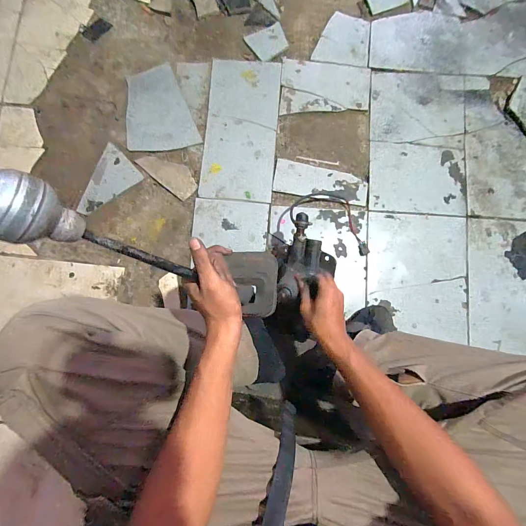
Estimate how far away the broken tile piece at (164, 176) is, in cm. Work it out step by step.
Edges: (142, 157), (192, 195)
Real span ≈ 16.8 cm
Span in the image = sqrt((192 - 142)^2 + (195 - 157)^2) = 63 px
Focal length ≈ 280 px
Depth = focal length * real span / span in the image = 280 * 16.8 / 63 = 74.7 cm
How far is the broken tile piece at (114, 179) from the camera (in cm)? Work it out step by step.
Edges: (76, 210), (128, 159)
Real span ≈ 19.2 cm
Span in the image = sqrt((128 - 76)^2 + (210 - 159)^2) = 73 px
Depth = focal length * real span / span in the image = 280 * 19.2 / 73 = 73.6 cm
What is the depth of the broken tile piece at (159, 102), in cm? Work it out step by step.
Edges: (164, 63), (163, 151)
Real span ≈ 23.2 cm
Span in the image = sqrt((164 - 163)^2 + (151 - 63)^2) = 88 px
Depth = focal length * real span / span in the image = 280 * 23.2 / 88 = 73.8 cm
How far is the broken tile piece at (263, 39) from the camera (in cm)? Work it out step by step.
Edges: (247, 46), (283, 31)
Real span ≈ 10.7 cm
Span in the image = sqrt((283 - 247)^2 + (46 - 31)^2) = 39 px
Depth = focal length * real span / span in the image = 280 * 10.7 / 39 = 76.8 cm
